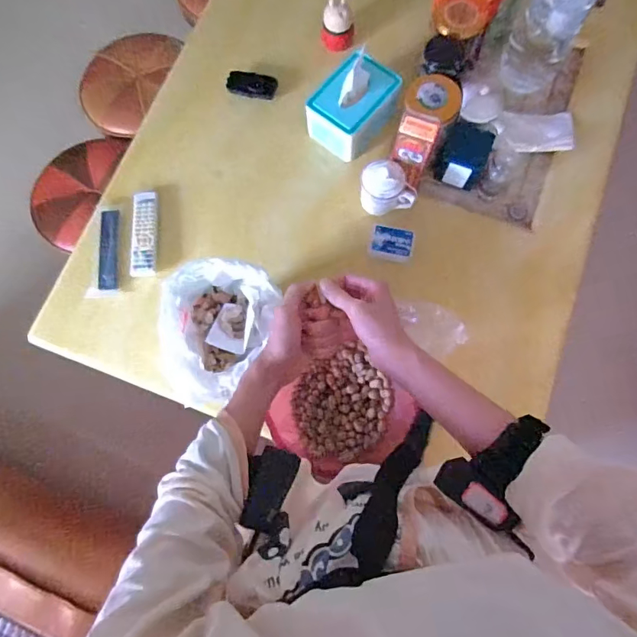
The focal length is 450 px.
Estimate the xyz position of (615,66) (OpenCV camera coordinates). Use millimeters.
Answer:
(674, -572, 1024)

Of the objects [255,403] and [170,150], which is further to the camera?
[170,150]

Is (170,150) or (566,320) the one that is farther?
(170,150)

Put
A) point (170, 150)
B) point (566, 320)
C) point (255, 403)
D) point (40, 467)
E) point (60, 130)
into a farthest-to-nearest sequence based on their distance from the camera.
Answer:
point (60, 130) → point (40, 467) → point (170, 150) → point (566, 320) → point (255, 403)

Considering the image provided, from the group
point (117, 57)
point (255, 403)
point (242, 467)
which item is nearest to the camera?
point (242, 467)

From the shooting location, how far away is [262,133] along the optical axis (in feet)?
3.254

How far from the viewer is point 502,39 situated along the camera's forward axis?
99.0 cm

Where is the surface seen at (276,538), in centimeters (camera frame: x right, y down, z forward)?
(-3.6, 19.0, 39.1)

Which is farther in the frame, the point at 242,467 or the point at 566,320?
the point at 566,320

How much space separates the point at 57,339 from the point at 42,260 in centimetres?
178.9

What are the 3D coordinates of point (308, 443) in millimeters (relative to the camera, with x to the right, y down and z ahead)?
(-18, 217, 785)

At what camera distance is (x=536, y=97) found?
1.032 meters

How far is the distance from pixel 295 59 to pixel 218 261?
1.936 ft

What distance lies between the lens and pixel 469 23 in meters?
0.875

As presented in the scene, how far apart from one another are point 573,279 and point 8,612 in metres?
1.292

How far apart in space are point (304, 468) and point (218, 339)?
267 mm

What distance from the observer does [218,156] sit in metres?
0.978

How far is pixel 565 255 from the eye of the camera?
900 mm

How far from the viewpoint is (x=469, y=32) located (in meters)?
0.882

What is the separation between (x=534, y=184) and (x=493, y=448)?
78.0 cm

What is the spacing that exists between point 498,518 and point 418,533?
0.080 meters

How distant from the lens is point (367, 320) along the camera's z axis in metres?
0.449

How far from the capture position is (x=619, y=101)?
3.305 ft
